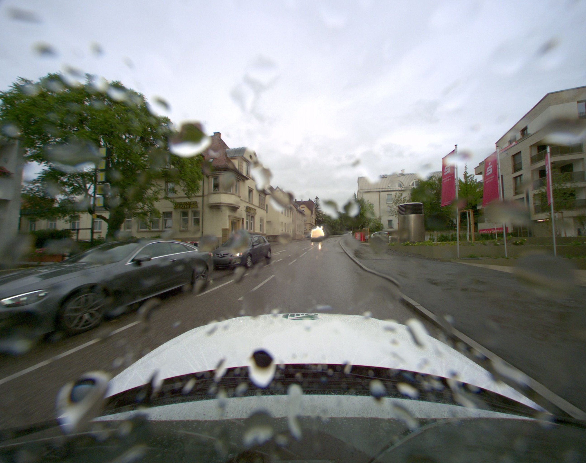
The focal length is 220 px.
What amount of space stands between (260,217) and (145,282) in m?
26.3

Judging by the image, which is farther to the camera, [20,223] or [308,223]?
[308,223]

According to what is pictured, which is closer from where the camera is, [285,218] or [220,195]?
[220,195]

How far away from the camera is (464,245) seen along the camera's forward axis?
1221cm

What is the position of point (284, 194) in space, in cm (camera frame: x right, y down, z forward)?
(-298, -868, 5397)

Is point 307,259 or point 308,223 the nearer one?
point 307,259

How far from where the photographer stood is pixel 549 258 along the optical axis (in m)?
10.9

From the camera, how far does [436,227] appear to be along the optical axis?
4234 cm

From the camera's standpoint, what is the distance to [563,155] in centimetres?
2258

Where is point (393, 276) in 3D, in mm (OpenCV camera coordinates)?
(3127, 1484, 7093)

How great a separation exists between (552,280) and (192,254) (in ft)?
34.0

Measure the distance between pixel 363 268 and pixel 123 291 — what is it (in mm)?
7675

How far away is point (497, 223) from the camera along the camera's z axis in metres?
27.6

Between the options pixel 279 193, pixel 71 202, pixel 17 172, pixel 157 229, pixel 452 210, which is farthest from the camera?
pixel 279 193

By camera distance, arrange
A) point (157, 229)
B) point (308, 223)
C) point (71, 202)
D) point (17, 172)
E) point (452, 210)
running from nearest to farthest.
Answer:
point (17, 172), point (71, 202), point (157, 229), point (452, 210), point (308, 223)

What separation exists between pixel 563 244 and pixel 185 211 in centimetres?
2938

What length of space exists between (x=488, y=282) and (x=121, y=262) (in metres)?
8.99

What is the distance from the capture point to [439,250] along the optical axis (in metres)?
12.2

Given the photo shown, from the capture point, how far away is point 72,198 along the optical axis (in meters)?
16.5

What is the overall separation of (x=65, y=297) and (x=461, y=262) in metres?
13.3

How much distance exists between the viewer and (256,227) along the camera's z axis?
29.3 m

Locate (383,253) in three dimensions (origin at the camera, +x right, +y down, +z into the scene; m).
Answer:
(5.73, 1.49, 14.50)

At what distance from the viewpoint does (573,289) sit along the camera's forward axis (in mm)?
5503
